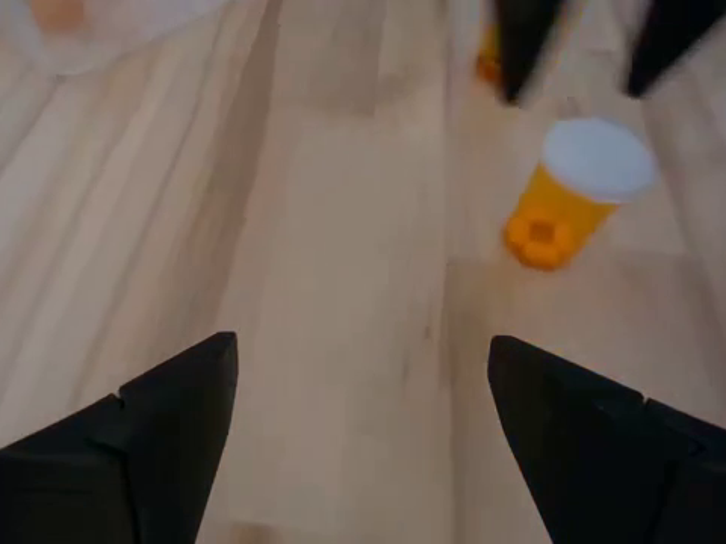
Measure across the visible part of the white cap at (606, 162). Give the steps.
Physical size ≈ 4.8 cm
Opposite edges: (548, 133), (649, 184)
Apparent size = √((649 − 548)² + (184 − 133)²) = 113 px
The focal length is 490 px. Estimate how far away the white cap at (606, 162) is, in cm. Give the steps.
Depth = focal length × physical size ÷ apparent size = 490 × 4.8 ÷ 113 = 20.8 cm
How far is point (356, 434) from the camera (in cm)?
21.2
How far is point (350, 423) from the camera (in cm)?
21.4
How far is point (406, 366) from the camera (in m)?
0.229
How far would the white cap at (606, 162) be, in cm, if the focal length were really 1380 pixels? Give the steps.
Depth = focal length × physical size ÷ apparent size = 1380 × 4.8 ÷ 113 = 58.6 cm
